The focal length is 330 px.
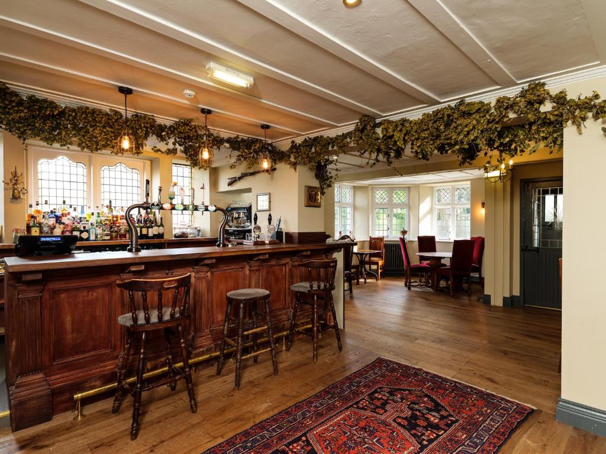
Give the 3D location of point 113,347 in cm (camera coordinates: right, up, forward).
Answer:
(-149, -95, 262)

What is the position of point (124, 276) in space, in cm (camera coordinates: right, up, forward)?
(-142, -40, 266)

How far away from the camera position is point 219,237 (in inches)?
148

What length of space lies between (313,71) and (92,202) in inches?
183

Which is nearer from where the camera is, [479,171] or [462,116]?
[462,116]

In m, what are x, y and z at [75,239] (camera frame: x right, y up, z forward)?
(-2.03, -0.11, 2.98)

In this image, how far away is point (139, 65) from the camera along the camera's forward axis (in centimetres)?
247

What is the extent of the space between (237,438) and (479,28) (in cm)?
292

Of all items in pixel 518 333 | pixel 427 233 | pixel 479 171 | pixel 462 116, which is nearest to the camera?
pixel 462 116

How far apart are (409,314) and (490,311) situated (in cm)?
138

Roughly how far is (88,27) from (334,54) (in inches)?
61.0

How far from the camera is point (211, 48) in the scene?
7.24ft

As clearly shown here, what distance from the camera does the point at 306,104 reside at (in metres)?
3.36

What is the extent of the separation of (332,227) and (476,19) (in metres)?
4.39

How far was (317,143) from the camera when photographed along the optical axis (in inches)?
167

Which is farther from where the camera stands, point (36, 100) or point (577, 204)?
point (36, 100)

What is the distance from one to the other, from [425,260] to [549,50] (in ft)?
21.7

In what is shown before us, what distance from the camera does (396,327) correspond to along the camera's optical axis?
4.40 meters

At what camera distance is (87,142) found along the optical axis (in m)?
3.32

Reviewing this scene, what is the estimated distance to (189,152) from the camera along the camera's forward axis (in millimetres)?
3955

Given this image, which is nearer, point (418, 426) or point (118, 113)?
point (418, 426)

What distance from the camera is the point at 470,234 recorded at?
8430 mm

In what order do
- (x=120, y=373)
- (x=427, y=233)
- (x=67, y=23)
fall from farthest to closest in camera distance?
1. (x=427, y=233)
2. (x=120, y=373)
3. (x=67, y=23)
